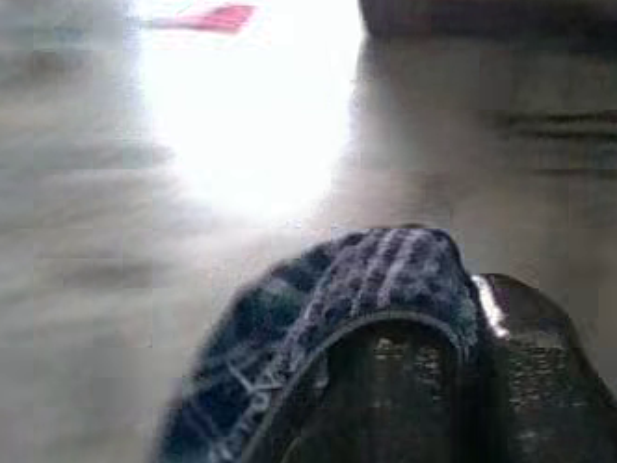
Query: From the camera, how far is the spot at pixel (309,331)? Use inches. No need to be exact. Answer in JSON.
Result: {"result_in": 3}
Query: Which has more distance from the camera: the spot at pixel (118,385) or the spot at pixel (396,330)? Answer in JSON.
Result: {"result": "spot at pixel (118,385)"}
Query: which of the spot at pixel (114,408) and the spot at pixel (383,322) does the camera see from farther away
Answer in JSON.
Result: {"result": "spot at pixel (114,408)"}
Query: What's the distance to the spot at pixel (446,300) from the camera position? Use inches. No need to be exact. Answer in JSON.
Result: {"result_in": 3}
Query: How far back from the lens is the spot at pixel (125,352)? Use inches. No need to be exact. Answer in JSON.
Result: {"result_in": 39}
Query: Any idea how far the spot at pixel (125,352) is from the spot at pixel (309,331)? Use inches. No need to be exact. Answer in JSON.
Result: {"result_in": 37}
Query: Tell me how far it is between the spot at pixel (383,322) and the spot at pixel (114,408). Use inches. No need to be exact. Answer in JSON.
Result: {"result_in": 36}
